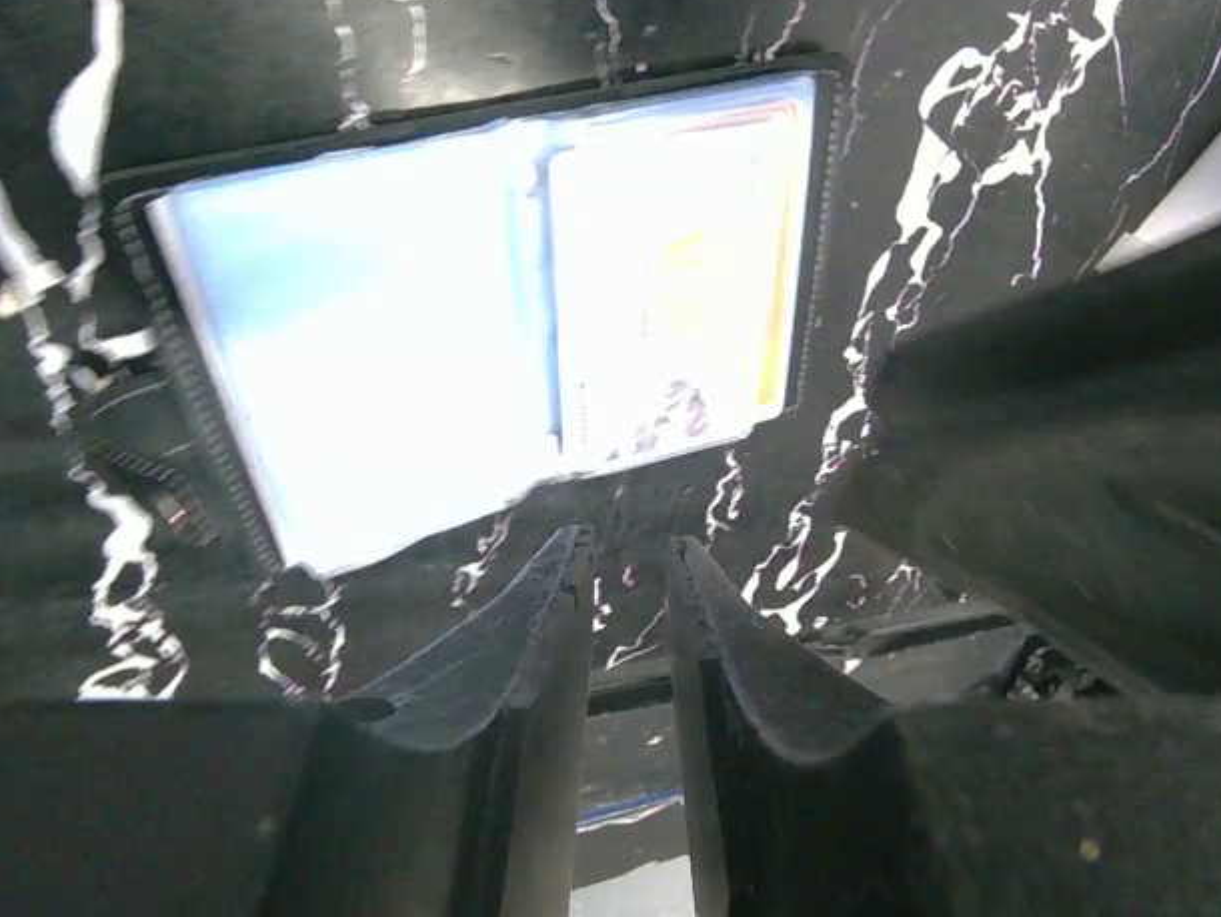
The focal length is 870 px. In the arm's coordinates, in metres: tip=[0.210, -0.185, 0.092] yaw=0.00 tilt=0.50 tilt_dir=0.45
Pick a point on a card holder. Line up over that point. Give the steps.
Card holder: pixel (445, 287)
Spot straight below the gripper: (496, 354)
Error right in the image ≈ -0.009 m
Error up in the image ≈ 0.019 m
Image right, in the arm's axes = (cos(yaw), sin(yaw)) = (cos(0.00), sin(0.00)) = (1.000, 0.000)
Image up, in the arm's axes = (-sin(yaw), cos(yaw)) = (0.000, 1.000)
Move = error right * image right + error up * image up = -0.009 * (1.000, 0.000) + 0.019 * (0.000, 1.000) = (-0.009, 0.019) m
Target = tip + move = (0.210, -0.185) + (-0.009, 0.019) = (0.201, -0.166) m
Length of the move = sqrt((-0.009)^2 + 0.019^2) = 0.021 m
Lined up before moving (within 0.02 m)? 0.021 >= 0.02, so no
